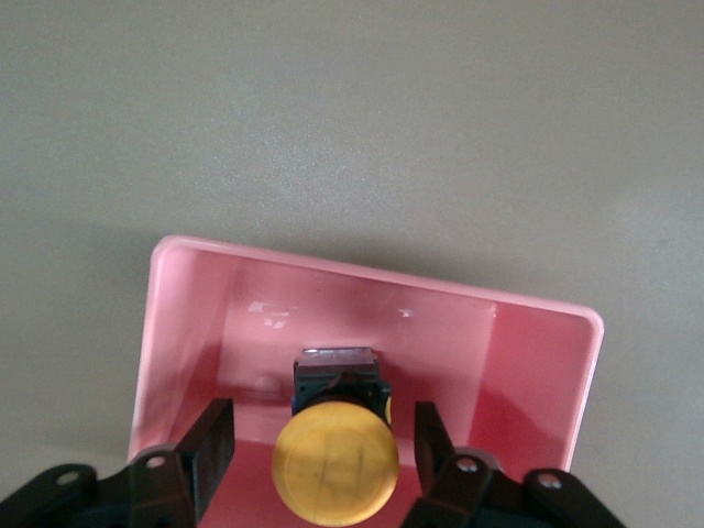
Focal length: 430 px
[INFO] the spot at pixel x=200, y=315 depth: 167mm
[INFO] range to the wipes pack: no wipes pack in this image
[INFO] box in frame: yes
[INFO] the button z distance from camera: 126mm
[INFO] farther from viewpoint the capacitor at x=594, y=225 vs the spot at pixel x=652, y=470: capacitor not found
